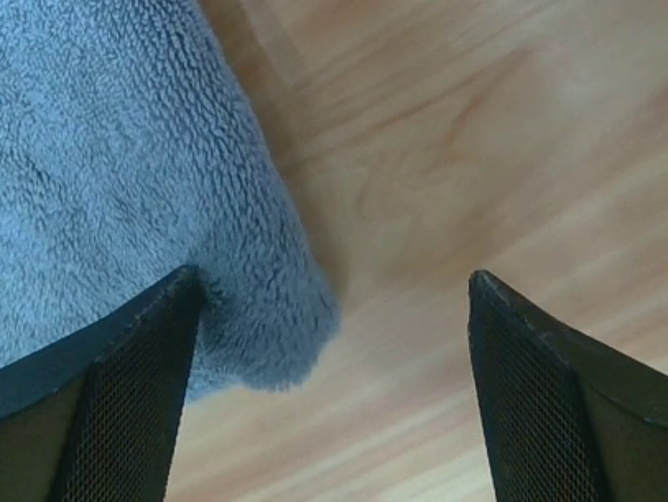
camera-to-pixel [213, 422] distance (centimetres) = 18.5
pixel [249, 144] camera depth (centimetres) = 13.4
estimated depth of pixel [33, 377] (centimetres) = 8.6
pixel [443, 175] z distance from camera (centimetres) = 14.9
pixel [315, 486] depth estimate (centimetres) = 18.9
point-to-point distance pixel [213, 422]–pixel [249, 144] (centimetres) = 8.8
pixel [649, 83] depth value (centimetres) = 13.5
